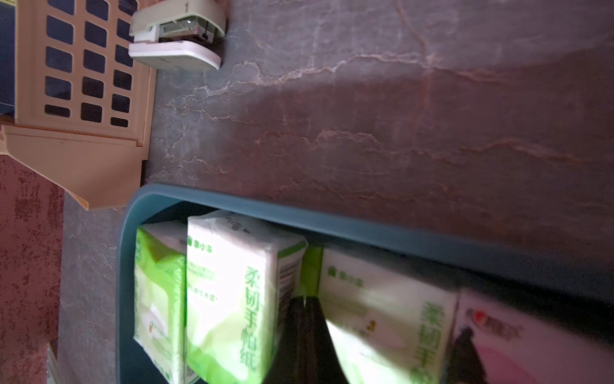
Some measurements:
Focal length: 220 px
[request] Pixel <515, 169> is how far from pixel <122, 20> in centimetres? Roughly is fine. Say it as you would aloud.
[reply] thirty-one centimetres
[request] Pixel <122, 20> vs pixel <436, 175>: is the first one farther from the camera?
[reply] yes
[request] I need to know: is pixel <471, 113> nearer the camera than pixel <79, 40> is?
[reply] yes
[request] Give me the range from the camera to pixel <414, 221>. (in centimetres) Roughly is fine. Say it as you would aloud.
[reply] eleven centimetres
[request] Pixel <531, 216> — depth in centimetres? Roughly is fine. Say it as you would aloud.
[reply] nine centimetres
